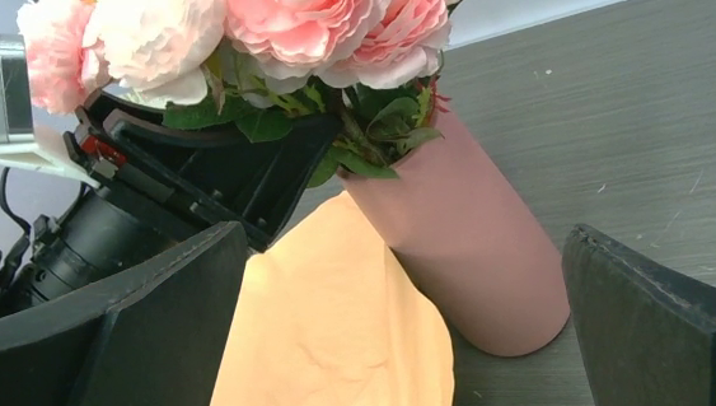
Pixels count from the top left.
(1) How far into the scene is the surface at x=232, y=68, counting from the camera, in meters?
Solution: ~0.236 meters
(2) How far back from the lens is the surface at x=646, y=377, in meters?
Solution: ~0.096 meters
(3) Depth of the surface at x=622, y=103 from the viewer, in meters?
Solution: ~0.606 meters
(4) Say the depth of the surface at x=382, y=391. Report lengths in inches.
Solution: ~22.6 inches
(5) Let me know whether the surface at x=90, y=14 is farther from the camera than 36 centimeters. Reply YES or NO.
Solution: NO
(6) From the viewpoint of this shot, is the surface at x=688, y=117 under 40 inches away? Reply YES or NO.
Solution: YES
